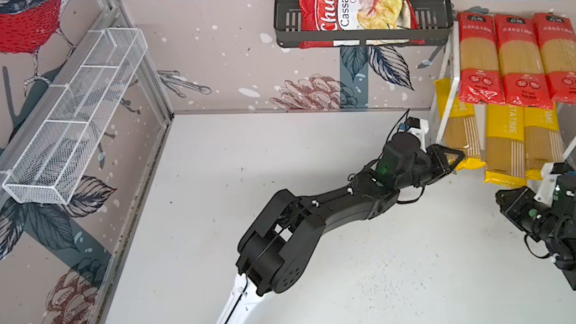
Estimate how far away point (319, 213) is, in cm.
60.6
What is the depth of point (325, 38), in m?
0.909
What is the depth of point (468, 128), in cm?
92.9
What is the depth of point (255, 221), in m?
0.603
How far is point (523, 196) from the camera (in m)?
0.733
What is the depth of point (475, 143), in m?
0.899
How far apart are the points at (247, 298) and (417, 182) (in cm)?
40.7
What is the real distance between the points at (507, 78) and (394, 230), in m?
0.432
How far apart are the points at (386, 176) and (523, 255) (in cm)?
28.4
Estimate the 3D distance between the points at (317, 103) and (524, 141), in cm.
61.5
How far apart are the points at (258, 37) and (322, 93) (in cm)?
26.1
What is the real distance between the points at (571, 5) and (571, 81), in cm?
34.0
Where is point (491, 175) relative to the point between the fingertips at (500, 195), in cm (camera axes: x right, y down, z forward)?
-1.2, -4.0, 1.6
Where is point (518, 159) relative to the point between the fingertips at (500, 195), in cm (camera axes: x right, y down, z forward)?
5.9, -7.4, 4.3
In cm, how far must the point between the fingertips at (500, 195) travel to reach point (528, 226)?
12.9
